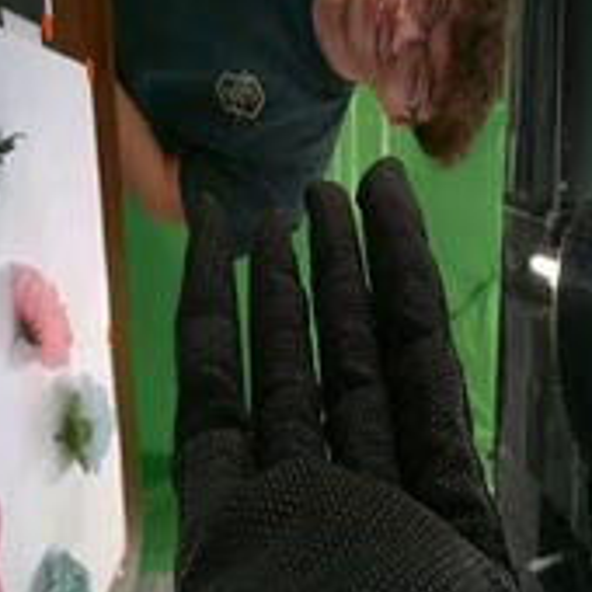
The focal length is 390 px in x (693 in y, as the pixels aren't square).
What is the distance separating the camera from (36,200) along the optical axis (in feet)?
1.03

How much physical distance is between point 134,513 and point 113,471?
0.07m

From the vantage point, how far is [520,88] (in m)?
2.52

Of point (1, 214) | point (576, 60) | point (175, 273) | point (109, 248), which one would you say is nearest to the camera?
point (1, 214)

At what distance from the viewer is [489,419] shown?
4.948ft

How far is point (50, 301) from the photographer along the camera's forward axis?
0.29 meters

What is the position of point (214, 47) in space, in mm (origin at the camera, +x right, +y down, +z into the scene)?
(-119, -206, 586)

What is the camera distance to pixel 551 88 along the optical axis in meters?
2.28

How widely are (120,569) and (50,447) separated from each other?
0.503ft

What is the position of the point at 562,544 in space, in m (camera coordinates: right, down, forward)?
(1.617, 0.851, 2.266)

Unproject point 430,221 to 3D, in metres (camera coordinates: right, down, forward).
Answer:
(0.490, -0.154, 1.401)

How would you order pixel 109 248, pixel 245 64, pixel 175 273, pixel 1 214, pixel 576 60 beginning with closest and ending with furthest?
pixel 1 214, pixel 109 248, pixel 245 64, pixel 175 273, pixel 576 60

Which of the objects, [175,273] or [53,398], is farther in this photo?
[175,273]

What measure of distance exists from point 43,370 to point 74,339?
0.05 metres

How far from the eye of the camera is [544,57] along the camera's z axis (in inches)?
91.52

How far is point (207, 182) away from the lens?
63.0 centimetres

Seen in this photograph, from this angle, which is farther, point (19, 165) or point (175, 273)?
point (175, 273)

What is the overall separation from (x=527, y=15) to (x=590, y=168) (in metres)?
0.75

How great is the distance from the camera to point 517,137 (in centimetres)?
256.8

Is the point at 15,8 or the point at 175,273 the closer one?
the point at 15,8

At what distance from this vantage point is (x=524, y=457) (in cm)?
253.4

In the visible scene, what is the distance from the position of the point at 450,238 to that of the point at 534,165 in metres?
1.46

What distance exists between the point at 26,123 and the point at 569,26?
269.9 centimetres
